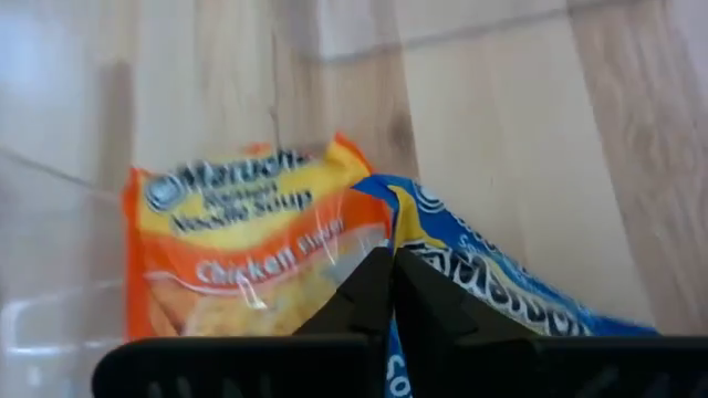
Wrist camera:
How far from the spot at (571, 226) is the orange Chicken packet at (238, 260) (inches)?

6.5

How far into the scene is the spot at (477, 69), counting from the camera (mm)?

208

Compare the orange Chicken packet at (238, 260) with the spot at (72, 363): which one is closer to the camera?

orange Chicken packet at (238, 260)

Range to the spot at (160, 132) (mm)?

243

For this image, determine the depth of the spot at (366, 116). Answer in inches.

8.5

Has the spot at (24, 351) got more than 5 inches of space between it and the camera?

Yes

